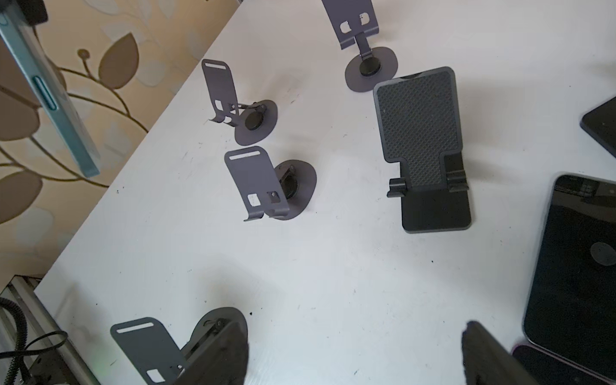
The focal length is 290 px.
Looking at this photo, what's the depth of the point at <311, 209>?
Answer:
~14.7 inches
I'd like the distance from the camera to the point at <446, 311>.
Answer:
~10.1 inches
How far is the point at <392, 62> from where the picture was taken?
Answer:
~16.0 inches
